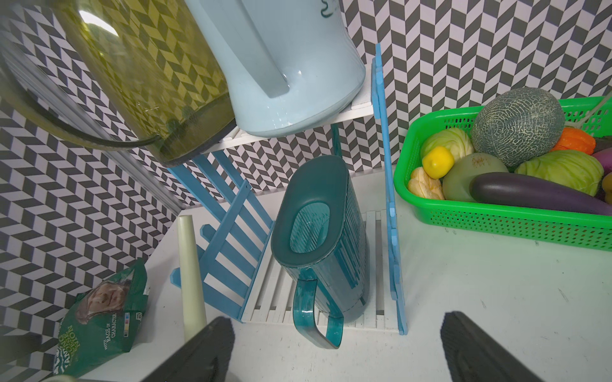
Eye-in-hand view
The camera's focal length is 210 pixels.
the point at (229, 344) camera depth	9.9 centimeters
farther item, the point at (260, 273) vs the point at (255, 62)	the point at (260, 273)
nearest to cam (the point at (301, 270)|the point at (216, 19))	the point at (216, 19)
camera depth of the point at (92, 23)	16.4 centimeters
